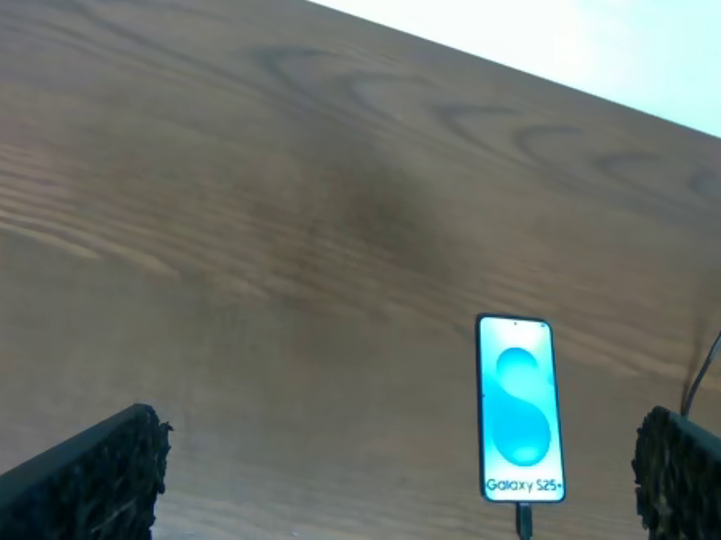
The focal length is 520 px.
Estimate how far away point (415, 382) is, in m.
0.452
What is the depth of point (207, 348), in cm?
41.6
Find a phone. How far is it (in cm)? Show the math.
Position in the image: (518, 390)
Edge pixels: (515, 316), (523, 502)
Span in the image = sqrt((523 - 515)^2 + (502 - 316)^2) = 186 px
Physical span: about 16.0 cm
Distance from the camera = focal length * physical span / span in the image = 520 * 16.0 / 186 = 44.7 cm
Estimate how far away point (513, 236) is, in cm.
54.1
